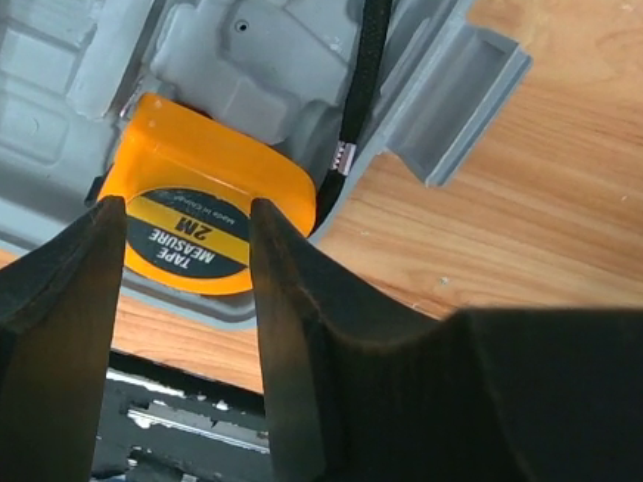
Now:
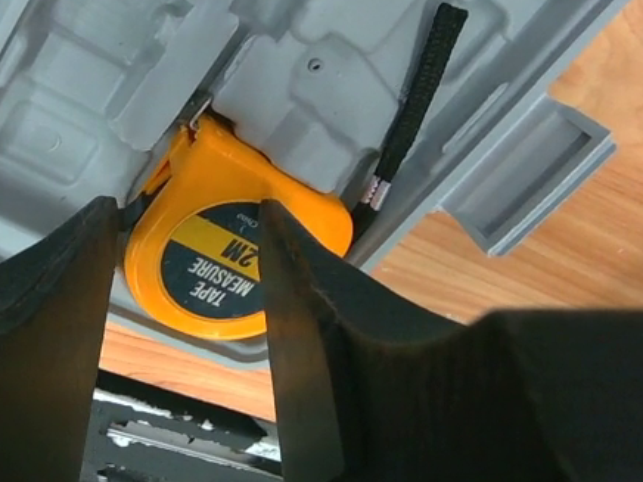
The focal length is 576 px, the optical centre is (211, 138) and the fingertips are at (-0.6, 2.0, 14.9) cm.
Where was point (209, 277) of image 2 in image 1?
[170, 245]
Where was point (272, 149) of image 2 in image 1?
[212, 107]
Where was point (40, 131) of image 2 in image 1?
[20, 118]
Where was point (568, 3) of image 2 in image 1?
out of view
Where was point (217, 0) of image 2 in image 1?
out of view
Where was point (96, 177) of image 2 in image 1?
[74, 154]
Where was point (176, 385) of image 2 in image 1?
[184, 363]
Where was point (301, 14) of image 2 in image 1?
out of view
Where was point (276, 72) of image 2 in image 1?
[202, 35]
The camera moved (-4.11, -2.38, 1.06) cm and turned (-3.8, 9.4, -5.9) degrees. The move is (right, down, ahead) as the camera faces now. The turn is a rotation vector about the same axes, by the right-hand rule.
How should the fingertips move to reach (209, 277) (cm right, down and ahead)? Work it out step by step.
Same point in image 1: (170, 245)
Lens distortion: small
With the camera's turn undone = (170, 245) rotated by (3.8, -9.4, 5.9) degrees = (65, 198)
Parallax in x = 65 - 209 = -144 px
Pixels from centre = 65 - 211 = -146 px
Depth = (focal length * move right - pixels from centre * move ahead) / parallax = (576 * (-4.11) - (-146) * 1.06) / (-144) = (-2367.36 - (-154.76)) / (-144) = -2212.6 / (-144) = 15.4 cm
Right of the camera = (x - centre x) * depth / focal length = (209 - 211) * 15.4 / 576 = -0.1 cm
Down from the camera = (y - centre y) * depth / focal length = (277 - 138) * 15.4 / 576 = 3.7 cm
From the fingertips = (right, down, depth) - fingertips = (-0.1, 3.7, 15.4) - (-0.6, 2.0, 14.9) = (0.5, 1.7, 0.5) cm
If I closed now, would that point be between the fingertips? maybe
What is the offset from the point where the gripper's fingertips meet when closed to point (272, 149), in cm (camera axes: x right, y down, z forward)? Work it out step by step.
Same point in image 1: (212, 107)
Lens distortion: small
With the camera's turn undone = (212, 107) rotated by (3.8, -9.4, 5.9) degrees = (122, 63)
Parallax in x = 122 - 272 = -150 px
Pixels from centre = 122 - 211 = -89 px
Depth = (focal length * move right - pixels from centre * move ahead) / parallax = (576 * (-4.11) - (-89) * 1.06) / (-150) = (-2367.36 - (-94.34)) / (-150) = -2273.02 / (-150) = 15.2 cm
Right of the camera = (x - centre x) * depth / focal length = (272 - 211) * 15.2 / 576 = 1.6 cm
Down from the camera = (y - centre y) * depth / focal length = (149 - 138) * 15.2 / 576 = 0.3 cm
From the fingertips = (right, down, depth) - fingertips = (1.6, 0.3, 15.2) - (-0.6, 2.0, 14.9) = (2.2, -1.7, 0.3) cm
If I closed now, would that point be between the fingertips? maybe
